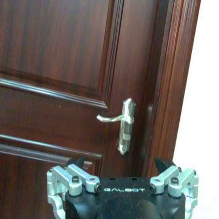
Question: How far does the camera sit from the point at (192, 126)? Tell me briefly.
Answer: Its depth is about 41.0 centimetres.

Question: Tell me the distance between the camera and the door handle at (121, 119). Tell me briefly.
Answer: About 45.1 centimetres from the camera.

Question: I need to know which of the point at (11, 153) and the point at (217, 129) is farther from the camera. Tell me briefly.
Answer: I think the point at (11, 153).

